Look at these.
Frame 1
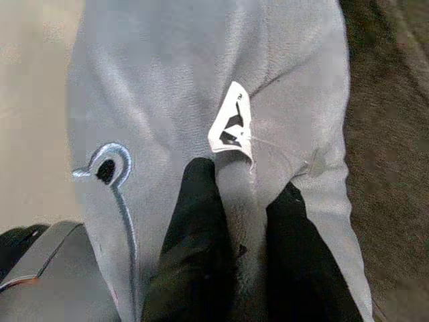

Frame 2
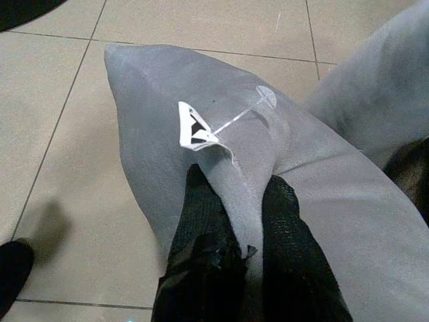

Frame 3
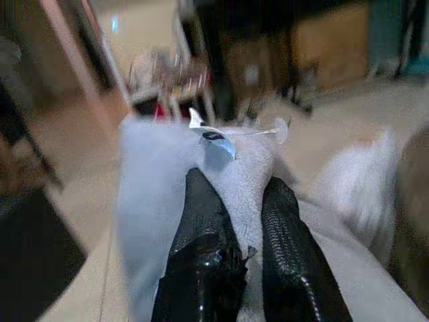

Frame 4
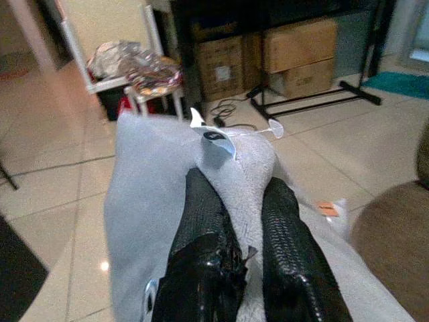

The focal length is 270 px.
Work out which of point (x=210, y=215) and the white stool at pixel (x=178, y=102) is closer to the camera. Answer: point (x=210, y=215)
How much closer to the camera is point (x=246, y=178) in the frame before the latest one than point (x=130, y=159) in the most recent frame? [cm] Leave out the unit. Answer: 8.9
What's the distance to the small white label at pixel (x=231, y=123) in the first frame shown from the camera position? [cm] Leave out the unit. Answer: 8.8
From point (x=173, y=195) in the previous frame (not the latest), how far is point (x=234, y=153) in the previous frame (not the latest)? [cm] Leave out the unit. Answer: 4.3
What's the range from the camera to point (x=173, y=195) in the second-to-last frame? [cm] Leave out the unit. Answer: 11.2
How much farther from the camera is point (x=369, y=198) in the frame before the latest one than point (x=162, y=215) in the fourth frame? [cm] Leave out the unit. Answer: 26.3
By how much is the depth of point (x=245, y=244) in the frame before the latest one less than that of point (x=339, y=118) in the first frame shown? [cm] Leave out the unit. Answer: 4.8
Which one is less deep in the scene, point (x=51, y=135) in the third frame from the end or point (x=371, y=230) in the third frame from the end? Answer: point (x=371, y=230) in the third frame from the end
